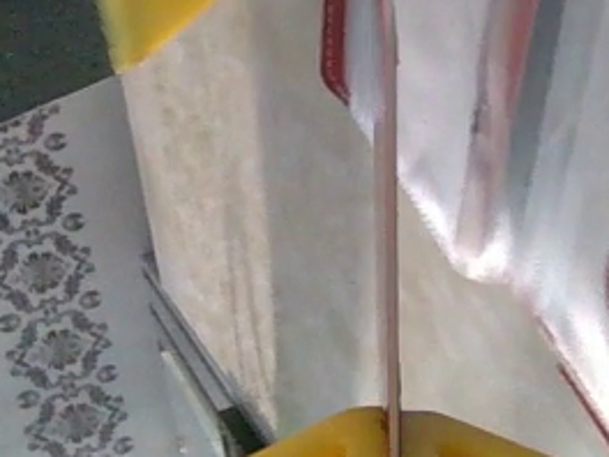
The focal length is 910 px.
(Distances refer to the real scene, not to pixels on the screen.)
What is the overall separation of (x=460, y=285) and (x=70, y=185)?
489 mm

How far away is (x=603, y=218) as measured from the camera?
135 millimetres

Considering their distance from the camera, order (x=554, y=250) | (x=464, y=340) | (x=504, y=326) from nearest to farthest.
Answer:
(x=554, y=250) < (x=504, y=326) < (x=464, y=340)

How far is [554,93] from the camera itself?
0.137m

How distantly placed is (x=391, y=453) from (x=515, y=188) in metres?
0.080

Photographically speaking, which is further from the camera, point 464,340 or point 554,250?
point 464,340

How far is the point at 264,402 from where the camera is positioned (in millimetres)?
421

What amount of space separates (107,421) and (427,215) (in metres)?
0.573

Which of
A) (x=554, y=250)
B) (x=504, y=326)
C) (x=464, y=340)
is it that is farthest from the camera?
(x=464, y=340)

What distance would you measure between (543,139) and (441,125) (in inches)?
0.99

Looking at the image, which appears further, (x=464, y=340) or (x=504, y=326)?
(x=464, y=340)

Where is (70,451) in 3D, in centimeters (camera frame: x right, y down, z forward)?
(-17.0, 16.1, 70.5)

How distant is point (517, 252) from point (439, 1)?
0.152ft

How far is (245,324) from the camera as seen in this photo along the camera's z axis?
41.6cm

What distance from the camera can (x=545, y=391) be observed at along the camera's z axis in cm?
18.2

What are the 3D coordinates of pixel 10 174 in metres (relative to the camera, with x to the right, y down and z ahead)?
(-0.198, -0.038, 0.634)

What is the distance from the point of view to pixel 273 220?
0.333 meters

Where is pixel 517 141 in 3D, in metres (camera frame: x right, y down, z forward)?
(0.035, -0.014, 0.148)

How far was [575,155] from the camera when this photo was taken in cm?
13.7

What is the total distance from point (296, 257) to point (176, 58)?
0.142 m

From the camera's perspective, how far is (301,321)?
1.089 feet

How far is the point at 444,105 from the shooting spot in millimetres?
162
